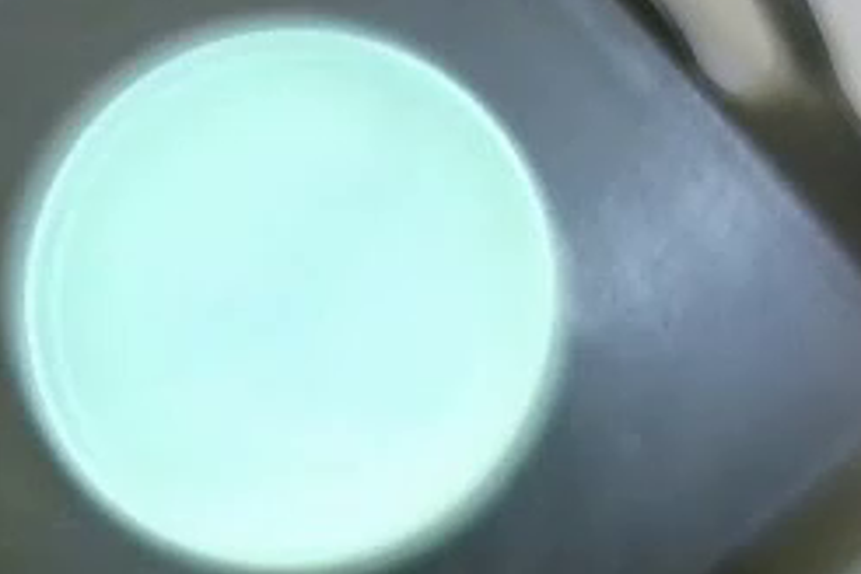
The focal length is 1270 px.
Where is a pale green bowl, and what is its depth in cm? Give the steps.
Position in the image: (285, 299)
Opposite edges: (86, 485), (496, 120)
Size in pixels = √((496 − 86)² + (485 − 120)²) = 549 px
Real size ≈ 11.4 cm
Distance from the camera = focal length × real size ÷ size in pixels = 1270 × 11.4 ÷ 549 = 26.4 cm
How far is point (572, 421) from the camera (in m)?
0.30
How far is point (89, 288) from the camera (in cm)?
27.3
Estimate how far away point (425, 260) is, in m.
0.27
